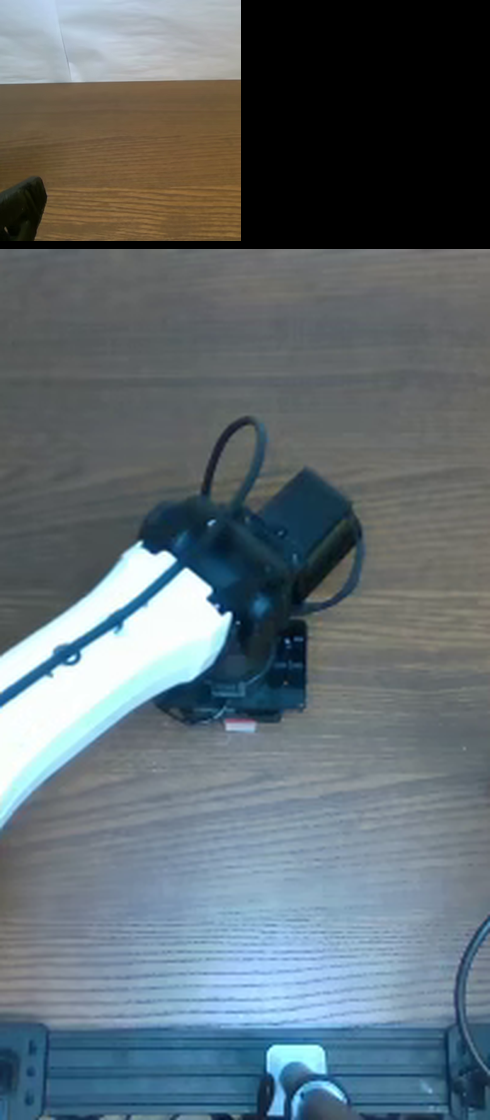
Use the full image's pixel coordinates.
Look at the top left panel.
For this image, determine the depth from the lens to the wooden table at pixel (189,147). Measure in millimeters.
I'd estimate 365 mm.
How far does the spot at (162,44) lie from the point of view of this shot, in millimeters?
Roughly 565 mm from the viewpoint.
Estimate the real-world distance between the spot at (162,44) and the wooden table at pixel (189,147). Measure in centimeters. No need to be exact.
About 32 cm, straight-line.
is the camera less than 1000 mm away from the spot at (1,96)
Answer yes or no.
yes
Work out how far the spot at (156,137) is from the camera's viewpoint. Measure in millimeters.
Its depth is about 399 mm.
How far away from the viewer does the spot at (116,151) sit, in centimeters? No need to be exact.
Approximately 38 cm.
